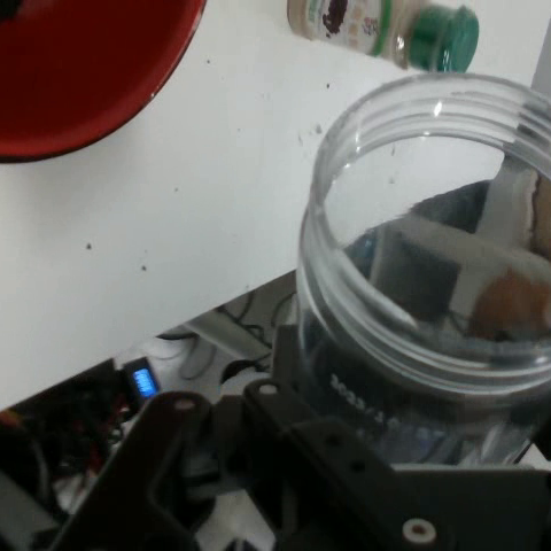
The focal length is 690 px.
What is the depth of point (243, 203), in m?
0.433
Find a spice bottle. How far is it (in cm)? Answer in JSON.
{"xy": [414, 33], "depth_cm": 35.6}
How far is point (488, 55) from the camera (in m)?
0.645
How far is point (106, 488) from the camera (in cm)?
11.1
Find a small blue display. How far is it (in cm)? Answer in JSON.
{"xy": [145, 381], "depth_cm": 80.9}
